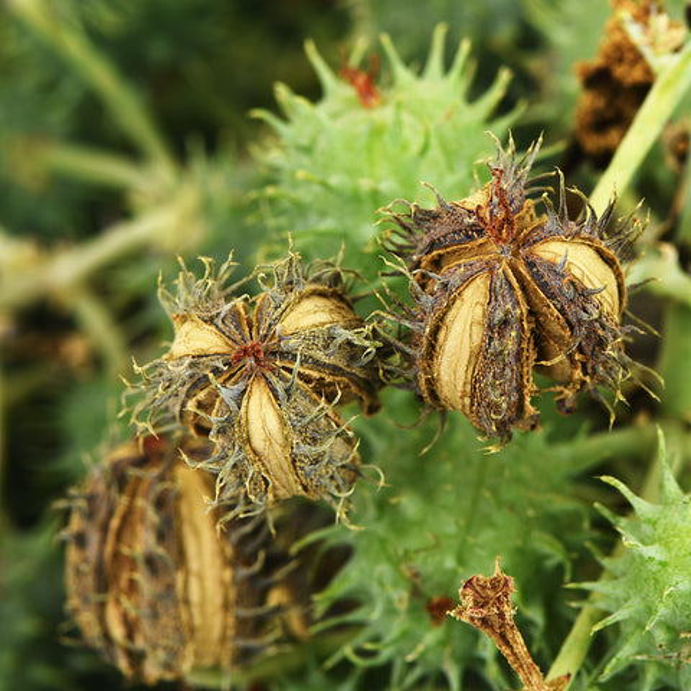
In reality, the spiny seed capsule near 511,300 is 2.2 centimetres wide.
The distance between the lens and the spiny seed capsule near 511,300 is 10.2 centimetres.
